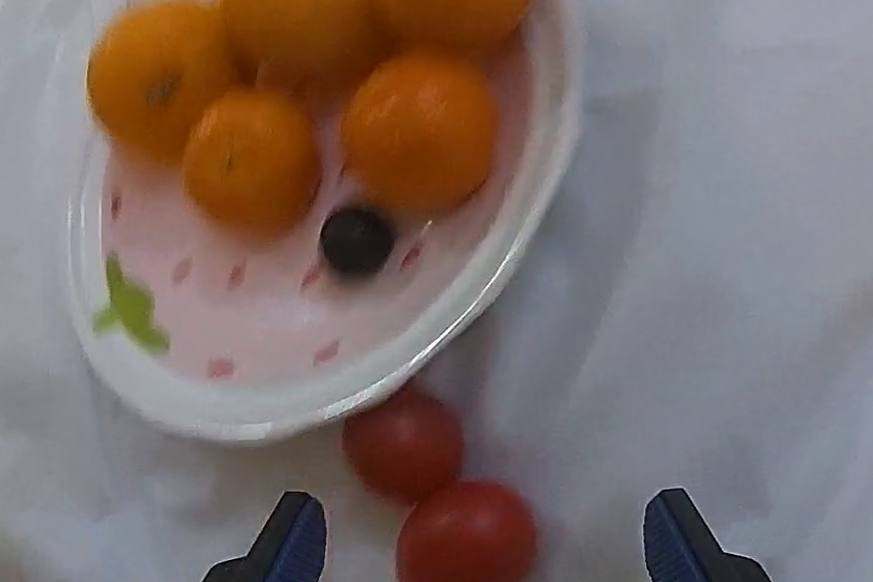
If this photo were rotated 180 degrees, which would then sit nearer the top edge, the red tomato at (467, 544) or the small dark round fruit at (355, 240)?
the red tomato
Which way, right or left, should you tell someone standing behind the camera and facing the same way to turn so the plate at (221, 335) is straight ahead?
left
